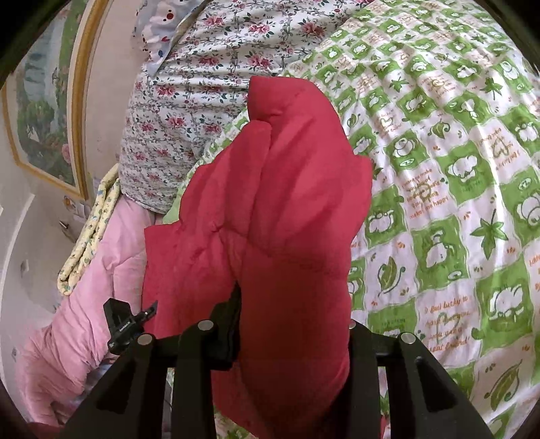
Operator: Find the depth of point 298,279.
Robot: 0.083 m
Operator: What's the camera's distance to point 131,166?
Robot: 0.614 m
Operator: How much more depth does point 110,201 have than point 449,199?
Robot: 0.610 m
Operator: Check if point 350,128 is closer to camera than point 438,313. (yes/no)
Robot: no
